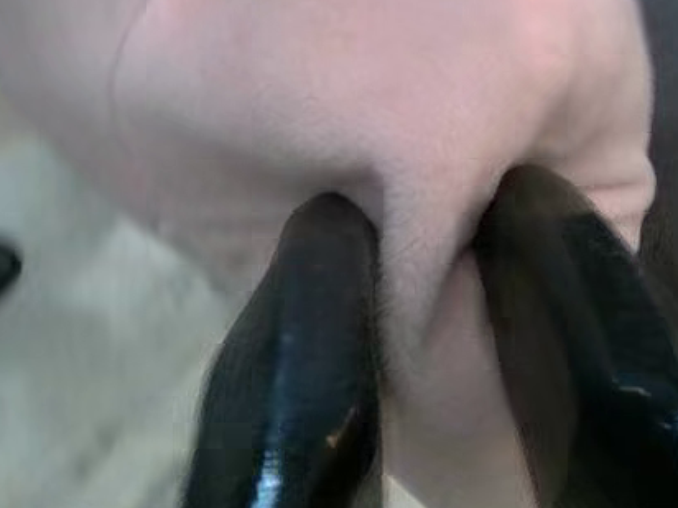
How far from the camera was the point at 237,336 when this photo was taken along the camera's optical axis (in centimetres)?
6.3

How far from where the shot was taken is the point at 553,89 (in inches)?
3.10

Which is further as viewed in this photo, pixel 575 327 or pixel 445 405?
pixel 445 405

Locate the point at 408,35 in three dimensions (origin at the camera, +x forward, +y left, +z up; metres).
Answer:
(0.078, -0.008, 0.026)

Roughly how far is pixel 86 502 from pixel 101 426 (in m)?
0.072

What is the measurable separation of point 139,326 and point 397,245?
681 millimetres

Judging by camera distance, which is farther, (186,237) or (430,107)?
(186,237)

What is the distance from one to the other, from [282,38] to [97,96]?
0.049m

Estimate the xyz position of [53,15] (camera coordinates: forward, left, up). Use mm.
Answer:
(116, 50, 42)

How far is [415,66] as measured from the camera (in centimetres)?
7.6

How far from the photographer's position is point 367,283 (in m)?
0.065

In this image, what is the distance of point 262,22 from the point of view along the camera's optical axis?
8.7 cm

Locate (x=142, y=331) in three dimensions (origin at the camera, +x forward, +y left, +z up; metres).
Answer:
(0.712, 0.208, -0.080)

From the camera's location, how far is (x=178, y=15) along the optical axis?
0.097 meters

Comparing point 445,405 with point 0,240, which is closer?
point 445,405

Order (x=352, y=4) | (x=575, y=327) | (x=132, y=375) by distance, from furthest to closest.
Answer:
(x=132, y=375) > (x=352, y=4) > (x=575, y=327)

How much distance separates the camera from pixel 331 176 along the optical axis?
0.254 ft

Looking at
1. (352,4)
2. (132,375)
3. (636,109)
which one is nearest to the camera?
(352,4)

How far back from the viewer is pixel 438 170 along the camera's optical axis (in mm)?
73

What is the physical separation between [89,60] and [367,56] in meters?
0.060

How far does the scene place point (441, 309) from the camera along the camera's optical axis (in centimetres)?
7.8

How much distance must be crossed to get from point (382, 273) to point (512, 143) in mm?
22

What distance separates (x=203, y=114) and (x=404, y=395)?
47mm
